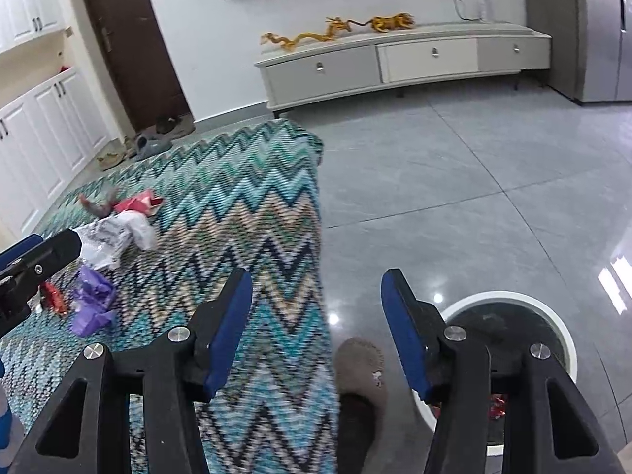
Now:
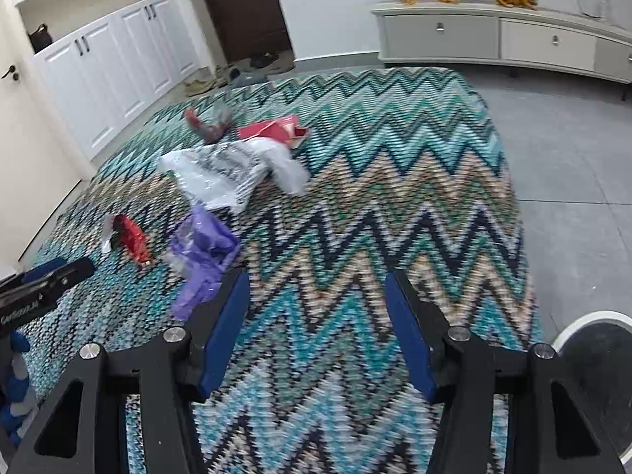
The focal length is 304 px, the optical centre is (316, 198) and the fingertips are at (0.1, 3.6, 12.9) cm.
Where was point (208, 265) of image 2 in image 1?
[95, 304]
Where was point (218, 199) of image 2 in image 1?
[103, 261]
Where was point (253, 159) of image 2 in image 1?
[120, 229]
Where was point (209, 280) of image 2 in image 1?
[95, 313]
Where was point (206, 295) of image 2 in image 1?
[94, 322]
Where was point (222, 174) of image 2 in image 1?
[104, 242]
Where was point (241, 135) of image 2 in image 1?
[118, 211]
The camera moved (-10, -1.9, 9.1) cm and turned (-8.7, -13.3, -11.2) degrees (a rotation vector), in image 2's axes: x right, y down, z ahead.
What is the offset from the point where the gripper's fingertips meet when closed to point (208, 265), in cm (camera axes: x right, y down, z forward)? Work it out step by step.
In image 1: (95, 304)
Lens distortion: too large to triangulate
Depth ≈ 19.5 cm
Right of the camera ≈ -7.4 cm
Down from the camera ≈ 4.5 cm
Offset = (right, down, depth) − fingertips = (-7.4, 4.5, 19.5) − (0.1, 3.6, 12.9) = (-7.5, 0.9, 6.6) cm
If I closed now, would that point be between the fingertips? no
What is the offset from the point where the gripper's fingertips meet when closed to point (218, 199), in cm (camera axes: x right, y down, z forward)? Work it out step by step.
In image 1: (103, 261)
Lens distortion: too large to triangulate
Depth ≈ 26.2 cm
Right of the camera ≈ -8.8 cm
Down from the camera ≈ 0.1 cm
Offset = (right, down, depth) − fingertips = (-8.8, 0.1, 26.2) − (0.1, 3.6, 12.9) = (-8.9, -3.5, 13.3) cm
If I closed now, would that point be between the fingertips? no
